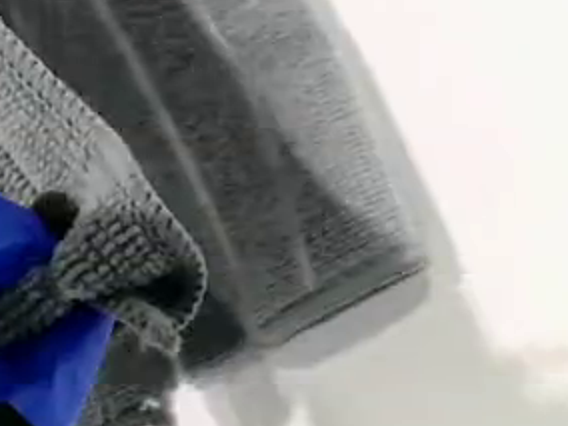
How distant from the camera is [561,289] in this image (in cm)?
19.9

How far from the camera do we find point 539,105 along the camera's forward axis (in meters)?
0.192

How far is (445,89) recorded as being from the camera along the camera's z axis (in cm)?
19.8

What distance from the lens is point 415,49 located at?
19.8 centimetres

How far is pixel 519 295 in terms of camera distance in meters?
0.202

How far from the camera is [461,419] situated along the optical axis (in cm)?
20.9
